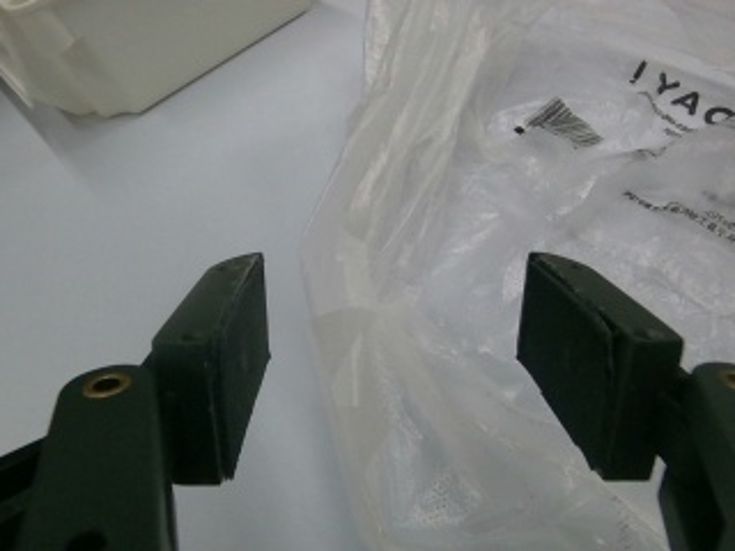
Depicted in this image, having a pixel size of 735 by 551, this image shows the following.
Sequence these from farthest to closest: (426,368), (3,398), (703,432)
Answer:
1. (3,398)
2. (426,368)
3. (703,432)

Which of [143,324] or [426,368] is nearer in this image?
[426,368]

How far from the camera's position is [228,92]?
1.016 ft

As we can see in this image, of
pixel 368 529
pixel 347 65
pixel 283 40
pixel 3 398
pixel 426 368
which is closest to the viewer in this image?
pixel 368 529

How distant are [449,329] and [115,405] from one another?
0.457 ft

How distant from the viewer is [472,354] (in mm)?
179

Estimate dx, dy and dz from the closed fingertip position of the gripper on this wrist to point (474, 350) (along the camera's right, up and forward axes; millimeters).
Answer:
(30, -20, 68)

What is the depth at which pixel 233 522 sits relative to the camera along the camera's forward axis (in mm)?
161

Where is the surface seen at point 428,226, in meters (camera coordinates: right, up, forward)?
(0.026, 0.021, 0.216)

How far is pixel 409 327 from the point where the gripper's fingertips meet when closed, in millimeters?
80

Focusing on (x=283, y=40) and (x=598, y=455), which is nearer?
(x=598, y=455)

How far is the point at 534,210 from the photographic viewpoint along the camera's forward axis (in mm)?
213

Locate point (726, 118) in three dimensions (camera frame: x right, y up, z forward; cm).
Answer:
(16.0, 7.0, 22.1)

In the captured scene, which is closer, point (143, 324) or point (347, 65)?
point (143, 324)

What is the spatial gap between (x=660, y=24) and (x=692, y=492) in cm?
29.4

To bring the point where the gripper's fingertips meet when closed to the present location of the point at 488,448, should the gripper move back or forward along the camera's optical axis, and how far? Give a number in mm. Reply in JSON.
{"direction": "forward", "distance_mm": 43}

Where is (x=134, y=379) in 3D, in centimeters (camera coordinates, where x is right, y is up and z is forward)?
(-3.1, -1.4, 6.7)

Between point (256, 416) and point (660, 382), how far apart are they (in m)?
0.142

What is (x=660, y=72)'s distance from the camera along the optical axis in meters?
0.253

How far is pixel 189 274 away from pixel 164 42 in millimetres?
157

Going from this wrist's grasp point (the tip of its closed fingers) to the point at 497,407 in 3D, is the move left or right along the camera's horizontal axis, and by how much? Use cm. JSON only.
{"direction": "right", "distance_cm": 3.4}

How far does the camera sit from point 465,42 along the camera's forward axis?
0.223 m

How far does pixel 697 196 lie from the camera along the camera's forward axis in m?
0.201

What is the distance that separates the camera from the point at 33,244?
0.259 metres

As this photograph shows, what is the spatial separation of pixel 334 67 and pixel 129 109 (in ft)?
0.422

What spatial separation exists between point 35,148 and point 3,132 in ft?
0.134

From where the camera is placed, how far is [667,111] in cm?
23.7
